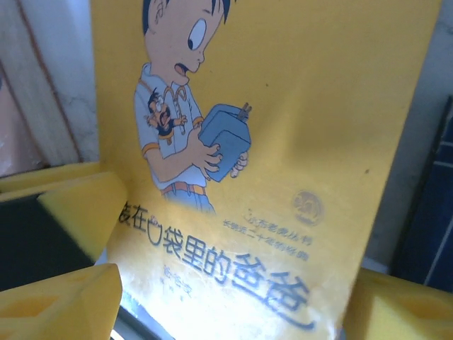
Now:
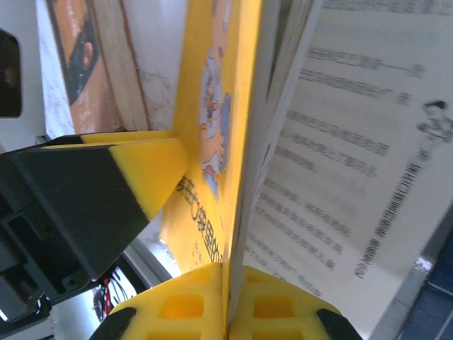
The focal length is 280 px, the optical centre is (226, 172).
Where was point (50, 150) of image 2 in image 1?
moved
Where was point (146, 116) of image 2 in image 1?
[73, 144]
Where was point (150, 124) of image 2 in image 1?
[80, 152]
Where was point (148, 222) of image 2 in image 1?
moved
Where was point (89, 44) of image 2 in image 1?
out of view
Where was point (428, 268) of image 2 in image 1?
hidden
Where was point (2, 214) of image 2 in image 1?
out of view
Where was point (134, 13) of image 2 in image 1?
[41, 27]
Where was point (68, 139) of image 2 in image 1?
out of view
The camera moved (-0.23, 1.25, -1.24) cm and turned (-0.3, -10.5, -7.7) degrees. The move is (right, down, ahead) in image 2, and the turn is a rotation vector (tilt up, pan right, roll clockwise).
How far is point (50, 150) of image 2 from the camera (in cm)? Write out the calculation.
In image 1: it moved, so can't triangulate
Depth: about 10.4 cm
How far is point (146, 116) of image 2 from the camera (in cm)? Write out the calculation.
In image 1: (73, 144)
Lens distortion: small
Without the rotation = (73, 144) rotated by (0.3, 10.5, 7.7) degrees = (139, 129)
Disparity in y = 129 - 116 = 13 px
Pixels from centre = 129 - 172 = -43 px
Depth = (focal length * move down - pixels from centre * move ahead) / disparity = (280 * 1.25 - (-43) * (-1.24)) / 13 = (350 - 53.32) / 13 = 296.68 / 13 = 22.8 cm
